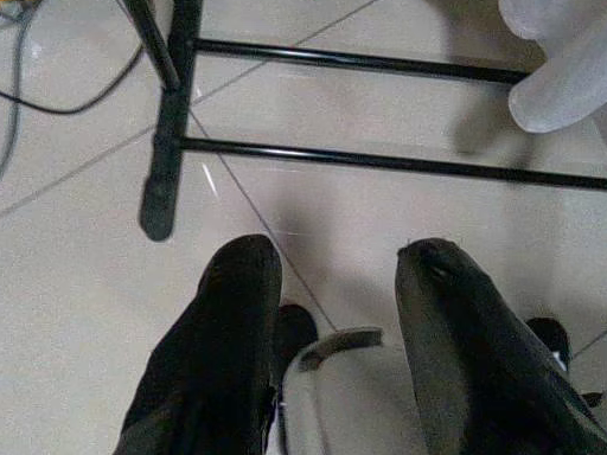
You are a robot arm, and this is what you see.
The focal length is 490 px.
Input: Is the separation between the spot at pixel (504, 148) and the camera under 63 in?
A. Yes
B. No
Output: A. Yes
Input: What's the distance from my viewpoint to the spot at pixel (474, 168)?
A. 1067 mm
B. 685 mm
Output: B. 685 mm
